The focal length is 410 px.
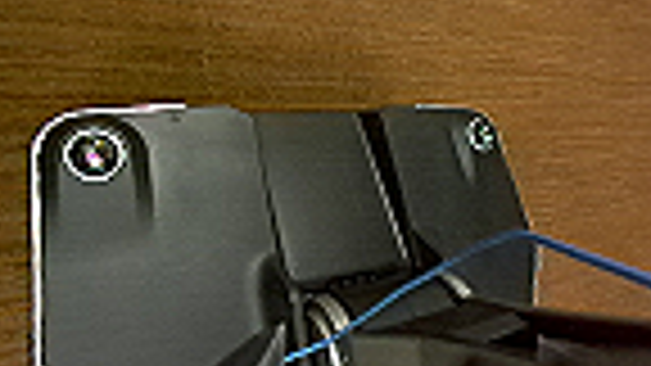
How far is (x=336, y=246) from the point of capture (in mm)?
544

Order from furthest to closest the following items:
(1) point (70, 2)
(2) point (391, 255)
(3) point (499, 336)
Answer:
(1) point (70, 2) → (2) point (391, 255) → (3) point (499, 336)

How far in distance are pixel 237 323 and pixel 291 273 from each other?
0.090 meters

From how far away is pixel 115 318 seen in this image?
41.7 centimetres

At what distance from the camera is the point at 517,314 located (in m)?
0.342

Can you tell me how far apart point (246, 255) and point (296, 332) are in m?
0.102

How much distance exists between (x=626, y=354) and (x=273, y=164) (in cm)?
43.5

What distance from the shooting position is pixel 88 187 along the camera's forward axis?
16.99 inches

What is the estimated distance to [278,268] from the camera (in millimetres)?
473

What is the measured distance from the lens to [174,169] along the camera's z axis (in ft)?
1.538

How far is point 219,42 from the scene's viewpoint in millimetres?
802

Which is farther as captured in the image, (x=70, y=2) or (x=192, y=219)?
(x=70, y=2)

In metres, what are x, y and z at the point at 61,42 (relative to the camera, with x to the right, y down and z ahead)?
(-0.455, -0.242, 0.722)

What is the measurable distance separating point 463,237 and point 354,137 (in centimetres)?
21.8

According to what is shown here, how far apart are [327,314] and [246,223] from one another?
0.470 feet

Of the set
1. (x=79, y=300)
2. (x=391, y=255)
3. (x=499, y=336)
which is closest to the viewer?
(x=499, y=336)

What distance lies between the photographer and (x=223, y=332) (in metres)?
0.440

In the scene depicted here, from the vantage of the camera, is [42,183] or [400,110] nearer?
[42,183]

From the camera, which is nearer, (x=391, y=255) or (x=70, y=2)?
(x=391, y=255)

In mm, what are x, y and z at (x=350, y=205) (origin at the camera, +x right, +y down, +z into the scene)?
(35, 31, 574)

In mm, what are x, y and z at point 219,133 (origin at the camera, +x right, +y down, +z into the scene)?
(-128, -60, 502)

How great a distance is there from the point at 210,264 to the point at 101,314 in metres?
0.109

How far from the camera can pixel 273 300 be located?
0.455 meters
